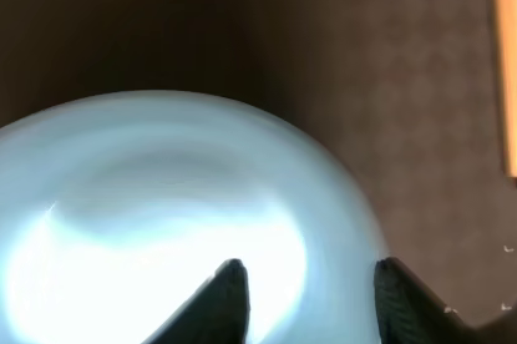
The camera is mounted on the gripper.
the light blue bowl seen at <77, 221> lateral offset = left: 2.6 inches
